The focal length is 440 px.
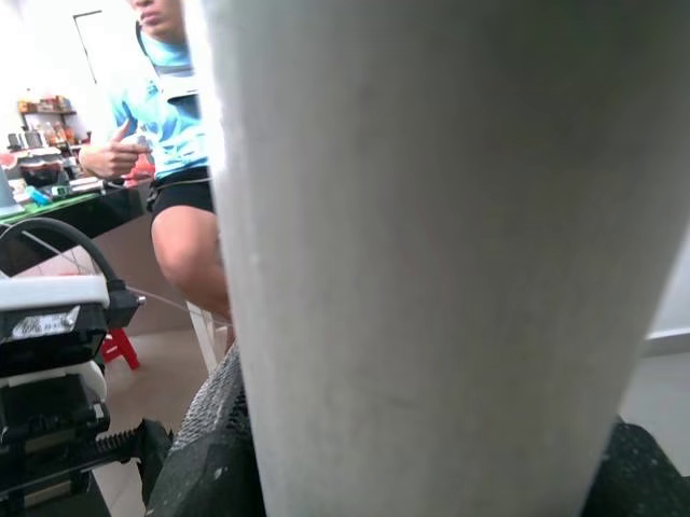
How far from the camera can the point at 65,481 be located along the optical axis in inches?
7.40

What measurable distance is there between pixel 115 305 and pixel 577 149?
18.5 centimetres

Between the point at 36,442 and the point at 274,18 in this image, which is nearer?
the point at 274,18

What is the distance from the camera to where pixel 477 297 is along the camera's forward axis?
46 mm

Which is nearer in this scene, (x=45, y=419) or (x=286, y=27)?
(x=286, y=27)

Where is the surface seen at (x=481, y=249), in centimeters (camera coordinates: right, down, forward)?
(1.4, 0.0, 4.4)

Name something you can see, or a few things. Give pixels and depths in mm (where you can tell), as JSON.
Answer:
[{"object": "seated person", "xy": [162, 128]}, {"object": "leg", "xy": [431, 259], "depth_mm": 45}]

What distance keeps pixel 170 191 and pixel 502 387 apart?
1.093 metres

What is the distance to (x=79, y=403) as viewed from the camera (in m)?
0.187

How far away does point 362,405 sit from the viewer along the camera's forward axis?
0.176ft

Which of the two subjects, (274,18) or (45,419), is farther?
(45,419)

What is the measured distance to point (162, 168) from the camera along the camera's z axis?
108.1cm

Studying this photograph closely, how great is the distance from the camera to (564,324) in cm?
4.8

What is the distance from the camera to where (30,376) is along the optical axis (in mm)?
177

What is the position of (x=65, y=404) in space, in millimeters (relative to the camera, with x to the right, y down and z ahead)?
(-117, 64, 184)

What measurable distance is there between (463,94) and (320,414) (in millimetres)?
41

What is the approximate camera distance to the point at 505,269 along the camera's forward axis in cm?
4.5

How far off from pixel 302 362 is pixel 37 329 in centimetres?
14.5
